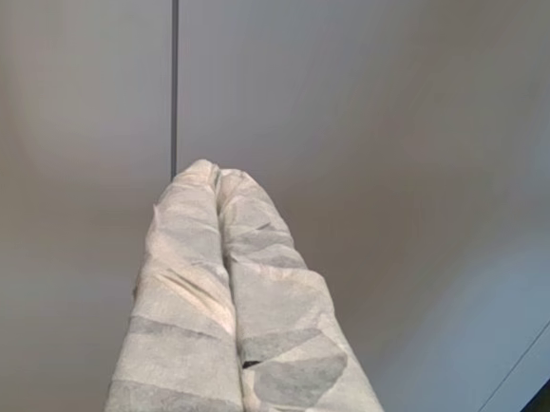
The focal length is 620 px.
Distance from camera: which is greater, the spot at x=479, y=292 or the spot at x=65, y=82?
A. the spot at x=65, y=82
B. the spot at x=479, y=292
B
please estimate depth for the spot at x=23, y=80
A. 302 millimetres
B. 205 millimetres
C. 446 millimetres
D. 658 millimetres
C
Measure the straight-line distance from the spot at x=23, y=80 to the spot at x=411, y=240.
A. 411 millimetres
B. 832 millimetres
A
